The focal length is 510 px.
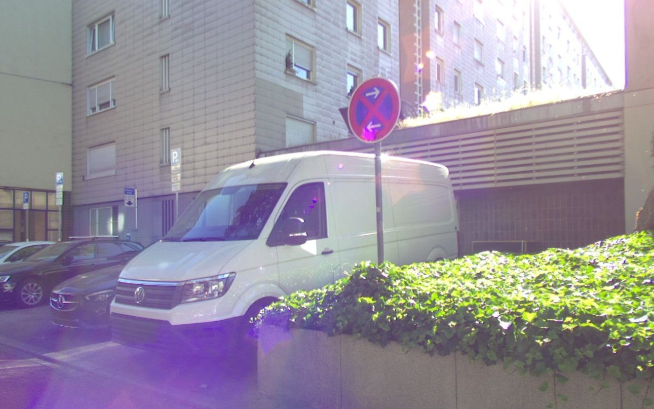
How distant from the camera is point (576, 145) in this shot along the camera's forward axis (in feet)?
36.6

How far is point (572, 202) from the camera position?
39.1 ft

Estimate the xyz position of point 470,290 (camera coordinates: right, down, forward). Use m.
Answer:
(1.13, 0.67, 4.09)

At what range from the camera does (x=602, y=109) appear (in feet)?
35.8

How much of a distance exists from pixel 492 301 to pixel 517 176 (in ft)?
28.0

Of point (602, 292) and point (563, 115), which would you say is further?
point (563, 115)

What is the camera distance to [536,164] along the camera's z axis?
1288cm

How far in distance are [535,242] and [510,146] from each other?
229 cm

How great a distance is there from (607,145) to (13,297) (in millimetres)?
12721

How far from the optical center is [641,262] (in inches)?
200

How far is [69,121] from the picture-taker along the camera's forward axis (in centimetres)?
2329

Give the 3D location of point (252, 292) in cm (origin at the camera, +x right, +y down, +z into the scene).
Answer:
(-80, 91, 530)

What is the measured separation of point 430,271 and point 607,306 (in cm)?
230

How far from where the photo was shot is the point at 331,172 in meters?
6.81

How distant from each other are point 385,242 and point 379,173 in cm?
102

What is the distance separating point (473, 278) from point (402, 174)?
3.93 meters

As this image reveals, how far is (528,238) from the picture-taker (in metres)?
12.4

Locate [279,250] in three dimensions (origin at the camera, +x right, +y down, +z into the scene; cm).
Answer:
(-55, 50, 569)

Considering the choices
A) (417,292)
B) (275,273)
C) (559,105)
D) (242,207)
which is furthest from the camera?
(559,105)

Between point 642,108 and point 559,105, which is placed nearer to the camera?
point 642,108

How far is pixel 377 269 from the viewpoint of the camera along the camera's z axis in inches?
290

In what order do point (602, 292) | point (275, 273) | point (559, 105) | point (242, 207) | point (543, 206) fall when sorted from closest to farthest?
point (602, 292) < point (275, 273) < point (242, 207) < point (559, 105) < point (543, 206)

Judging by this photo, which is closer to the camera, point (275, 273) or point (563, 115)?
point (275, 273)
